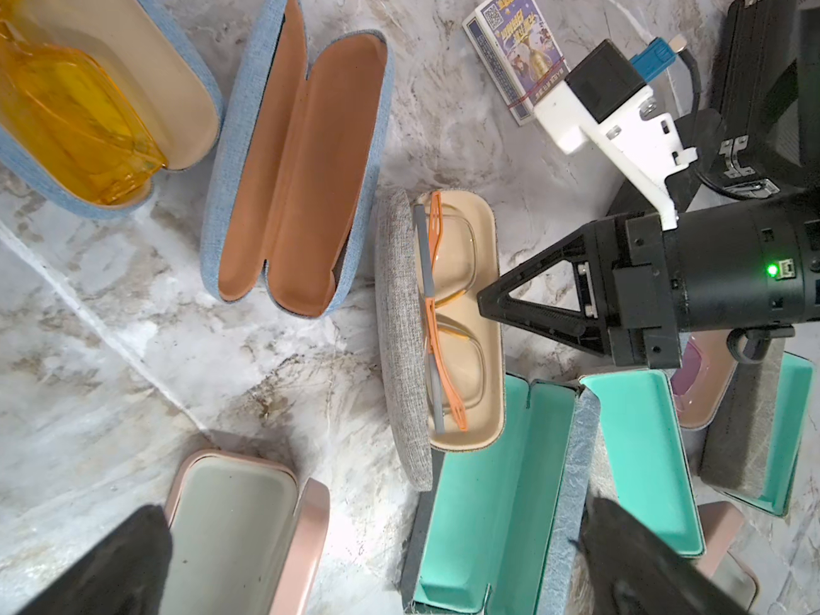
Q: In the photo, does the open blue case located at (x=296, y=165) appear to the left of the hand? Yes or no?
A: Yes.
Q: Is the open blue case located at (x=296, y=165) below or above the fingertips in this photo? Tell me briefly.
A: In the photo, the open blue case located at (x=296, y=165) is above the fingertips.
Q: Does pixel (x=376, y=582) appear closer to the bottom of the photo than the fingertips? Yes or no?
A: Yes.
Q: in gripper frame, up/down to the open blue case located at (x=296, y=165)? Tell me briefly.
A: 1.3 inches up in the tool frame.
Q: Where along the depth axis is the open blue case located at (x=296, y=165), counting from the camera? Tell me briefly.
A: Roughly 9.9 inches.
